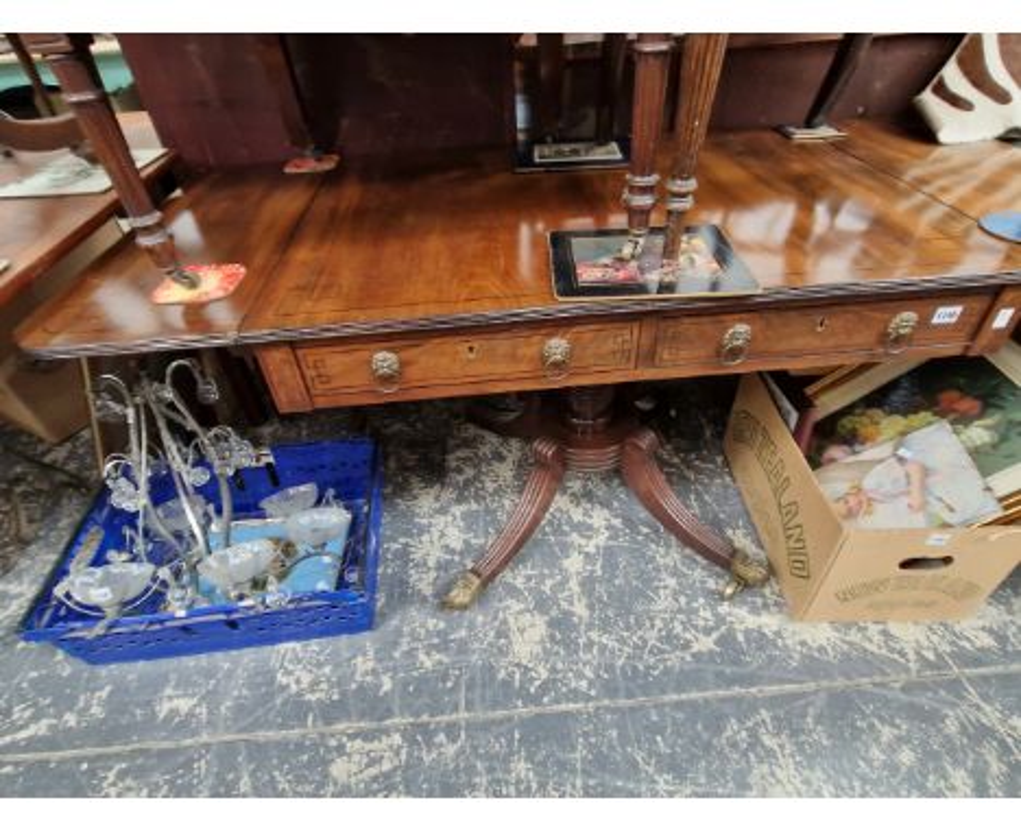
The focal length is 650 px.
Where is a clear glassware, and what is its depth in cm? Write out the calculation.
Pixel: (107, 585)
Edge pixels: (57, 594), (153, 574)
Span in the image = √((153 - 57)² + (594 - 574)²) = 98 px
Actual span ≈ 14.3 cm
Depth = focal length × actual span / span in the image = 650 × 14.3 / 98 = 94.8 cm
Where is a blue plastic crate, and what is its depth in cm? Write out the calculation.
Pixel: (232, 620)
Edge pixels: (27, 637), (380, 511)
Span in the image = √((380 - 27)² + (637 - 511)²) = 375 px
Actual span ≈ 58.0 cm
Depth = focal length × actual span / span in the image = 650 × 58.0 / 375 = 100.5 cm
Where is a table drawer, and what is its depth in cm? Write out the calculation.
Pixel: (819, 330)
Edge pixels: (653, 347), (985, 312)
Span in the image = √((985 - 653)² + (347 - 312)²) = 334 px
Actual span ≈ 41.5 cm
Depth = focal length × actual span / span in the image = 650 × 41.5 / 334 = 80.8 cm
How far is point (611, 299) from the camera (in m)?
0.75
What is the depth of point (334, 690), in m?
0.98
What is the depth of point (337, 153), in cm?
111.9
